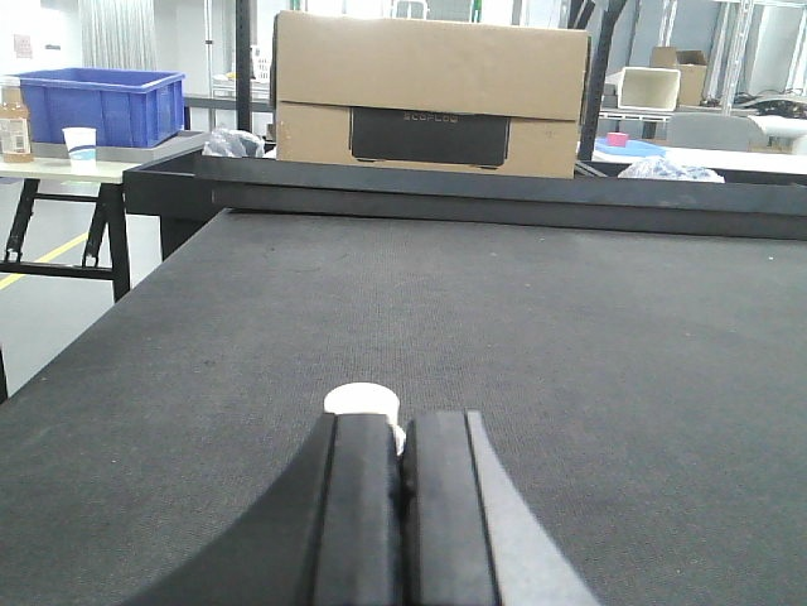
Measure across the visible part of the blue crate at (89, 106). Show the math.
True size ~ 37.1 cm
Endpoints: (27, 104), (183, 111)
Apparent size = sqrt((183 - 27)**2 + (111 - 104)**2) = 156 px
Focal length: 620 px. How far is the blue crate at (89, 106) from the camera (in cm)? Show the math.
Depth = focal length * true size / apparent size = 620 * 37.1 / 156 = 147.4 cm
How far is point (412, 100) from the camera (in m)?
0.922
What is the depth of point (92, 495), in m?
0.339
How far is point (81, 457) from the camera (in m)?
0.370
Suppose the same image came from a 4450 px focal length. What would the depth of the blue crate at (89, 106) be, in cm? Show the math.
Depth = focal length * true size / apparent size = 4450 * 37.1 / 156 = 1058.3 cm
